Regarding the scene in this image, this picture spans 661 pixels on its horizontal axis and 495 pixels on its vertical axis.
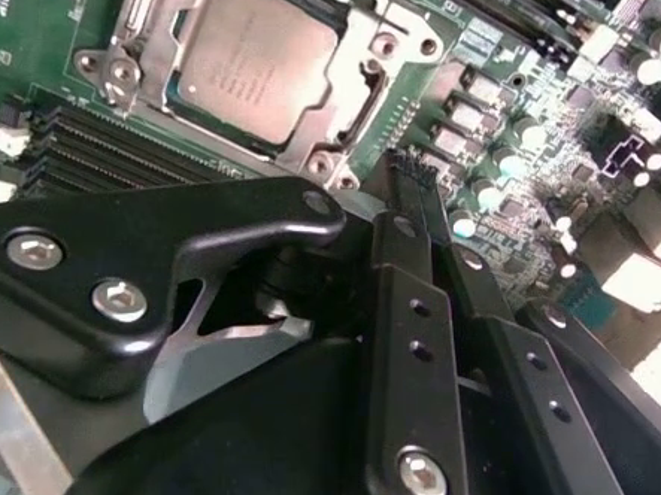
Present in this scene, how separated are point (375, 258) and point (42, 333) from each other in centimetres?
5.7

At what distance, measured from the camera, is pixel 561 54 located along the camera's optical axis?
17.0 centimetres

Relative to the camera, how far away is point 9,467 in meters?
0.07

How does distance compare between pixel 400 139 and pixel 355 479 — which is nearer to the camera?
pixel 355 479

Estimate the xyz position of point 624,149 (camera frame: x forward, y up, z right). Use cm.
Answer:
(18.9, 3.2, 9.7)

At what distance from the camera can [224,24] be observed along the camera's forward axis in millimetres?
176

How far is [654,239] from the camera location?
0.19 meters

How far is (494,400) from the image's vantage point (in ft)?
0.29

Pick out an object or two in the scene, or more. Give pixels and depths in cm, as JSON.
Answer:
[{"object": "cpu", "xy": [255, 52], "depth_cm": 18.0}]

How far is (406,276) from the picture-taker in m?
0.10

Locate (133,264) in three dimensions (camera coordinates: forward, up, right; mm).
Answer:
(79, -2, -26)

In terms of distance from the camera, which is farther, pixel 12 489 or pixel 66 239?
pixel 12 489

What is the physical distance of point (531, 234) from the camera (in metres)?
0.22

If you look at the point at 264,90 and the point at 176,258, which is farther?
the point at 264,90

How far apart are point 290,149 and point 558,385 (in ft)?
0.43

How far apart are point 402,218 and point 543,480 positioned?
68mm

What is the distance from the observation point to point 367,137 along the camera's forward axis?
203mm

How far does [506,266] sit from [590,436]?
15.4 centimetres
